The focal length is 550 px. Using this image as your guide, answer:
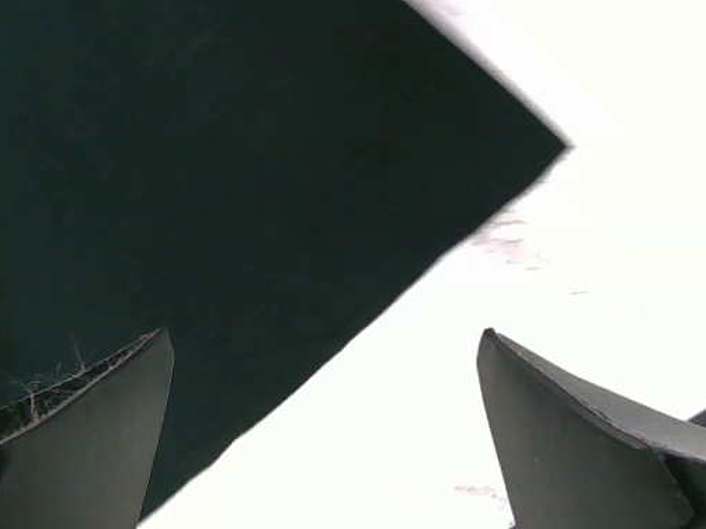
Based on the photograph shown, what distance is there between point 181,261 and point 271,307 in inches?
1.64

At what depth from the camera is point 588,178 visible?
186 mm

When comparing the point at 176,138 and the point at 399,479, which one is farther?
the point at 399,479

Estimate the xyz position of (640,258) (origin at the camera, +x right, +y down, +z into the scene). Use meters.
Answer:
(0.098, -0.002, 0.190)

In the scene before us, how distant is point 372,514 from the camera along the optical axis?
23.6 centimetres

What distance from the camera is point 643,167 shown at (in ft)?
0.60

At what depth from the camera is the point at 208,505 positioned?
9.94 inches

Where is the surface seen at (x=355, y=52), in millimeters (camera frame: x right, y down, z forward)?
(1, -73, 189)

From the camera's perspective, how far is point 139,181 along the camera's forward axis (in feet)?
0.71

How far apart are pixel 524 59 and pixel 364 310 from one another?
4.08 inches

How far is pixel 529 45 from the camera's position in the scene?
179 millimetres

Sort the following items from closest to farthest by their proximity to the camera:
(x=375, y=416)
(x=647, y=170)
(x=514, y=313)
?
(x=647, y=170), (x=514, y=313), (x=375, y=416)

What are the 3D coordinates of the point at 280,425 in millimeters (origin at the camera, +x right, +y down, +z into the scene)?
(-31, 69, 234)

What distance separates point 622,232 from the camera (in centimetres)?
18.9

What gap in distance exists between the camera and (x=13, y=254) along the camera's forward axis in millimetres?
234

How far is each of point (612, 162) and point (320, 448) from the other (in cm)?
15.8

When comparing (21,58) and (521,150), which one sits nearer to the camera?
(521,150)

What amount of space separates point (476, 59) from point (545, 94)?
25 millimetres

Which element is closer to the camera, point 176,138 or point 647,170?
point 647,170

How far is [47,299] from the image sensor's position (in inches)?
9.33

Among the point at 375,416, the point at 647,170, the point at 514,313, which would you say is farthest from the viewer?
the point at 375,416

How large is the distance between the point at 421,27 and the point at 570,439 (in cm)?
14.2

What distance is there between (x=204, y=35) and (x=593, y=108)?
13.6 centimetres
